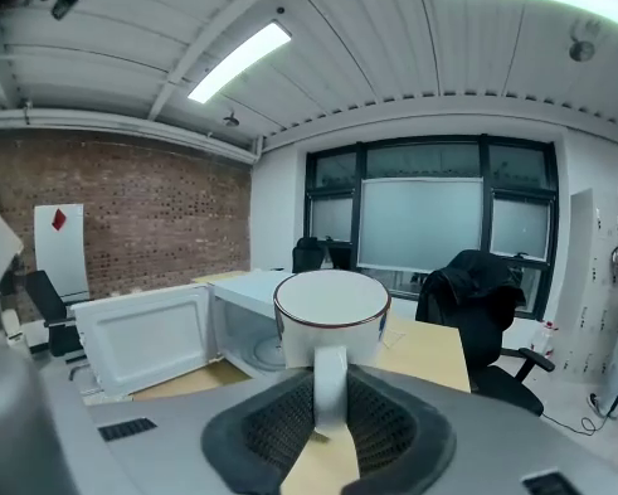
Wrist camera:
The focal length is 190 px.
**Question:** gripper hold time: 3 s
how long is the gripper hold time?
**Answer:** The gripper hold time is 3 seconds.

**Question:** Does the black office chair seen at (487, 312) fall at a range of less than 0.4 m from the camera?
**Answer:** no

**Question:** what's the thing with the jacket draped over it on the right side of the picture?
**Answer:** It's a black office chair.

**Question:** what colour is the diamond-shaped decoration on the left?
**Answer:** Red

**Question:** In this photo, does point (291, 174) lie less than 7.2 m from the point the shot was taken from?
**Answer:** yes

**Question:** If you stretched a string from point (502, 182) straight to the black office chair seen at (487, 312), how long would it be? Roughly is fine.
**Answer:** 2.0 m

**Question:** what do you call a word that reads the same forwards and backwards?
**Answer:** It's called a palindrome.

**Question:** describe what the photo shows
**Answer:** A gripper holds a white cup by its handle in front of an open white microwave on a table, in a room with a brick wall, office chairs and a dark-framed window.

